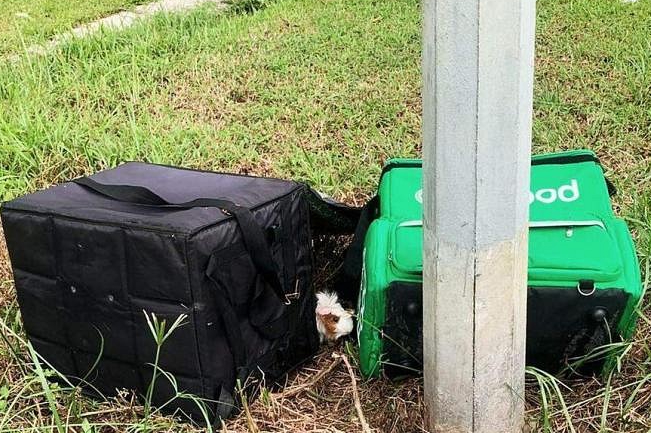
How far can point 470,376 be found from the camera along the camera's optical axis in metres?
1.56

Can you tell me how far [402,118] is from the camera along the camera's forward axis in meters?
3.46

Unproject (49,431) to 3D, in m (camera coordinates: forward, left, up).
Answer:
(1.82, 0.63, -0.49)

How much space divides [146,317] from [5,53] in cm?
304

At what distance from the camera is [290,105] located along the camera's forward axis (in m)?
3.62

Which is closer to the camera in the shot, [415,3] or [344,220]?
[344,220]

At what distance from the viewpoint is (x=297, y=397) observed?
2.04 meters

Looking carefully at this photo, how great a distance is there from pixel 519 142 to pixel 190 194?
0.91 meters

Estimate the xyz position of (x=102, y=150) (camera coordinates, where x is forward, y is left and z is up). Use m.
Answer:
(3.05, 0.86, 0.25)

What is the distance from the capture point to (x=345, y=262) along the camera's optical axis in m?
2.25

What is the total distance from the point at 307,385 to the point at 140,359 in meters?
0.44

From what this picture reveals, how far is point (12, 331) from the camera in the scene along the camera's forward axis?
2.17 m

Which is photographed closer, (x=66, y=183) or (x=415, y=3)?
(x=66, y=183)

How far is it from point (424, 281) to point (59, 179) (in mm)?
1839

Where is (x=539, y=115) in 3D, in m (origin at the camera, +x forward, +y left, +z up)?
(3.32, -0.89, 0.42)

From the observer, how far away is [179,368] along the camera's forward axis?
186 cm

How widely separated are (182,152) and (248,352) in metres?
1.38

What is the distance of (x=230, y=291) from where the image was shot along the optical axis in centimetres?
186

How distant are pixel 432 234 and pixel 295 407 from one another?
2.36 feet

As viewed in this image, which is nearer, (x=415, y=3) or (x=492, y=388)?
(x=492, y=388)

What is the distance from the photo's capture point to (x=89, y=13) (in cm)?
508

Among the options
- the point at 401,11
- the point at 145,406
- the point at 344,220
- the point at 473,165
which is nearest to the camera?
the point at 473,165

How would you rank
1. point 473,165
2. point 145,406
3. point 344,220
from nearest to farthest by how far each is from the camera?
point 473,165 → point 145,406 → point 344,220
